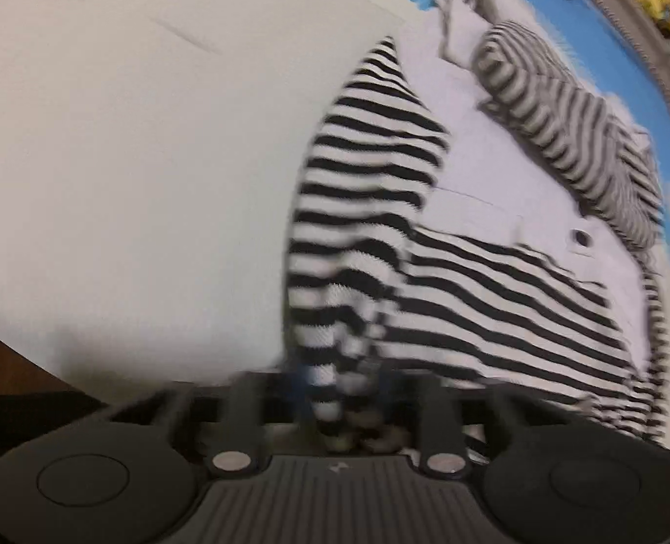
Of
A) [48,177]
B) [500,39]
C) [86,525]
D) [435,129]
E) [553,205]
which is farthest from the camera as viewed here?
[553,205]

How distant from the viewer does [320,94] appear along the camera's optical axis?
216 mm

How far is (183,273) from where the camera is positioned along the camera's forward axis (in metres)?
0.165

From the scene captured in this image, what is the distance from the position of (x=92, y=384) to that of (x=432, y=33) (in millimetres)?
374

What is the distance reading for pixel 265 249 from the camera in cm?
18.3

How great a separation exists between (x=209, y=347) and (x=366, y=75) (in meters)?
0.192

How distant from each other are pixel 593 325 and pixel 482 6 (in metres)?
0.360

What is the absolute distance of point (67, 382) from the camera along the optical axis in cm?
13.3

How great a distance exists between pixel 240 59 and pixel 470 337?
0.229m

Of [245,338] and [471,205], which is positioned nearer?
[245,338]

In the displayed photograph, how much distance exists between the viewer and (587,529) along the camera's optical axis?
35 mm

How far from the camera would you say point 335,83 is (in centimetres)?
22.3

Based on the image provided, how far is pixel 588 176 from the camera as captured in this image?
0.905ft

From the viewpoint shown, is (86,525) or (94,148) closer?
(86,525)

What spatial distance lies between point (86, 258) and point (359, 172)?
0.497ft

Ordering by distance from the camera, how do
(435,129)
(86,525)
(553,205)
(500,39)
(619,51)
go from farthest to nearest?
(619,51) > (553,205) > (500,39) > (435,129) > (86,525)

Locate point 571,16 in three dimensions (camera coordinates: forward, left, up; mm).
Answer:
(526, -523, 568)

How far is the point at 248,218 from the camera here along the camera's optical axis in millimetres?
183

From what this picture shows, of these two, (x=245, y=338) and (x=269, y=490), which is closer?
(x=269, y=490)

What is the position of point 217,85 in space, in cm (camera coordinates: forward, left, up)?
(19.0, 7.1, 11.2)

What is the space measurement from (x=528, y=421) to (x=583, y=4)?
3.830 feet

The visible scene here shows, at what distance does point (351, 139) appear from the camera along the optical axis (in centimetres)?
20.1

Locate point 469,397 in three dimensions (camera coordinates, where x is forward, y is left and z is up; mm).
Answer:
(86, -35, -33)
